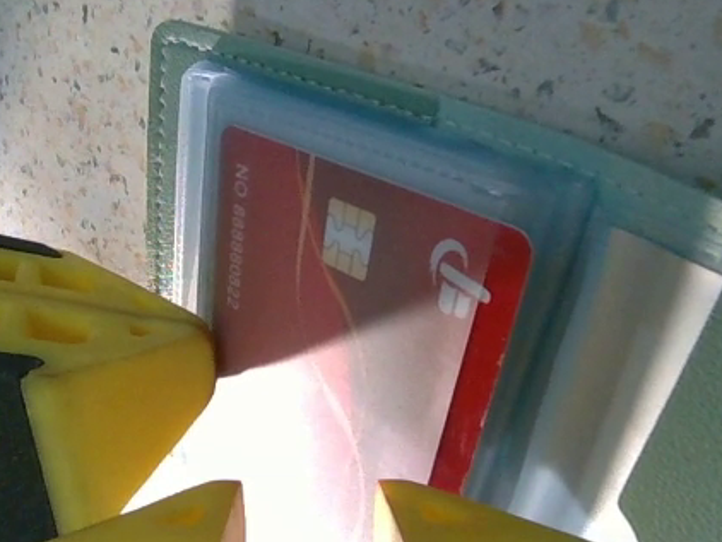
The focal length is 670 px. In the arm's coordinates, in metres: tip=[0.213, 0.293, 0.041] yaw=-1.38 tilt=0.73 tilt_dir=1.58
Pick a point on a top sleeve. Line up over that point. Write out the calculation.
Top sleeve: at (348, 293)
Going straight down, the gripper lands at: (383, 454)
Error right in the image ≈ -0.007 m
Error up in the image ≈ 0.026 m
Image right, in the arm's axes = (cos(yaw), sin(yaw)) = (cos(-1.38), sin(-1.38)) = (0.190, -0.982)
Image up, in the arm's axes = (-sin(yaw), cos(yaw)) = (0.982, 0.190)
Move = error right * image right + error up * image up = -0.007 * (0.190, -0.982) + 0.026 * (0.982, 0.190) = (0.024, 0.012) m
Goal = tip + move = (0.213, 0.293) + (0.024, 0.012) = (0.237, 0.305) m
Length of the move = sqrt(0.024^2 + 0.012^2) = 0.027 m
Already lined up (within 0.02 m)? 0.027 >= 0.02, so no
